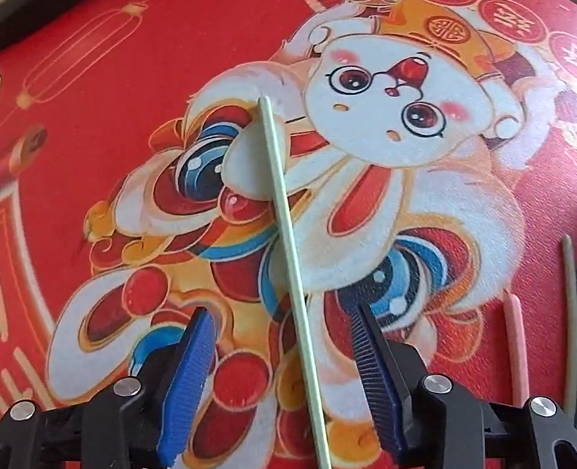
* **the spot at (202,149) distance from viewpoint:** 20.2 centimetres
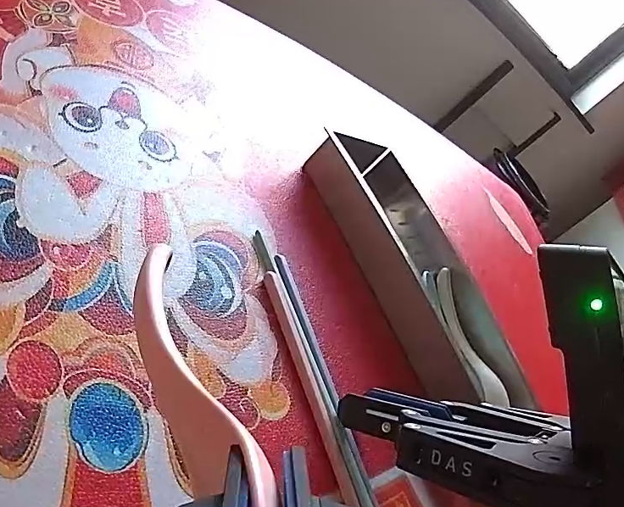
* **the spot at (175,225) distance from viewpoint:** 28.9 centimetres
